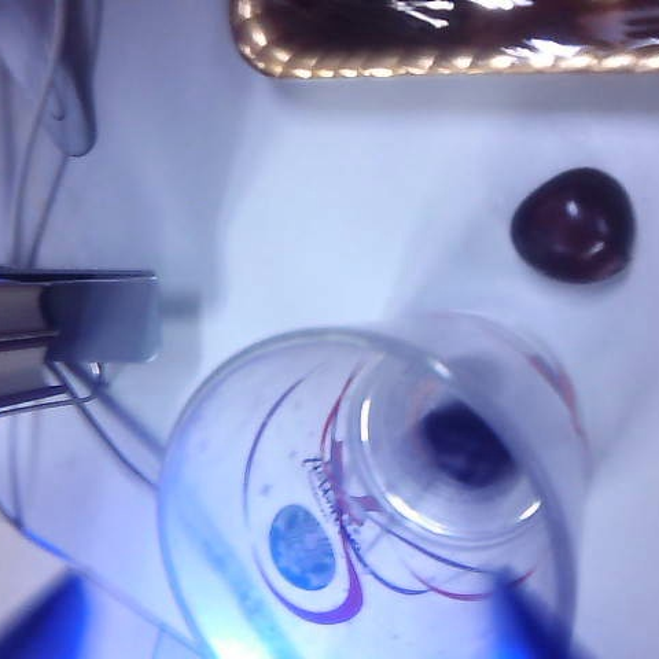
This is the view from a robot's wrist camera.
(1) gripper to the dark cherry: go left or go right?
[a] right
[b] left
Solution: [a]
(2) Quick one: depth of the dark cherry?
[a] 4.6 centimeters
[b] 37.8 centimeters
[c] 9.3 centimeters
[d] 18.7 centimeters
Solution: [d]
